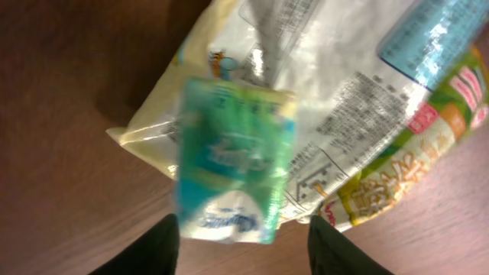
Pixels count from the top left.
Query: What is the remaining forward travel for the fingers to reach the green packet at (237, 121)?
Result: 2 cm
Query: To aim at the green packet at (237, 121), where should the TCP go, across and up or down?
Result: left by 0 cm, up by 3 cm
